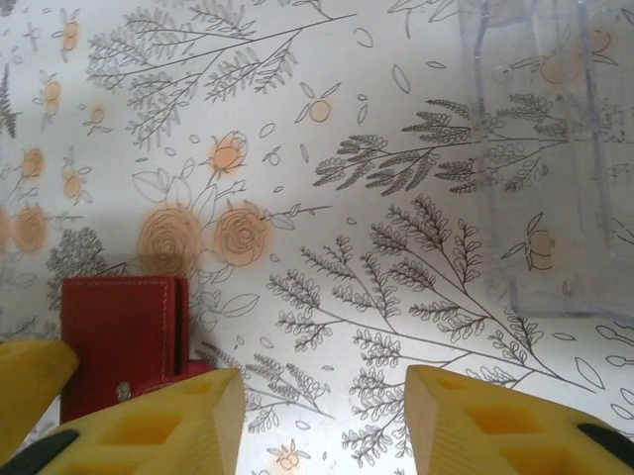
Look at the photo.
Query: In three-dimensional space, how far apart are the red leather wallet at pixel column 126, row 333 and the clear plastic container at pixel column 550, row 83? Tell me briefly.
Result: Best guess: 19.9 centimetres.
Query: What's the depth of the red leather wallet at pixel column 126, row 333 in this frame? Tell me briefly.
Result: Approximately 17.6 centimetres.
